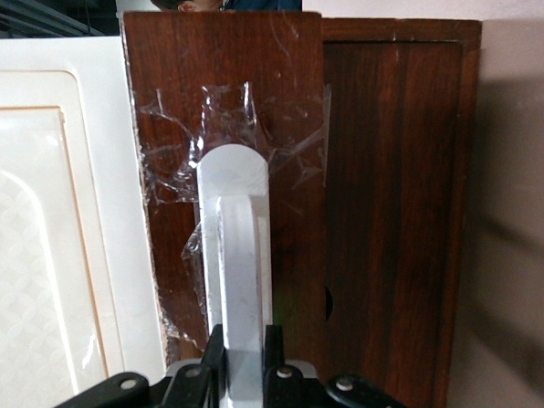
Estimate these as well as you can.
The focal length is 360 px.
### Is it the spot at (406, 84) or the spot at (298, 131) that's closer to the camera?
The spot at (298, 131).

### What depth does the camera see the spot at (414, 406) at (mm)?
~275 mm.

### Check whether the spot at (179, 207) lies at a greater depth than the spot at (324, 6).
No.

### How far off is the spot at (145, 120) from whoever took this picture (mm)?
~145 mm.

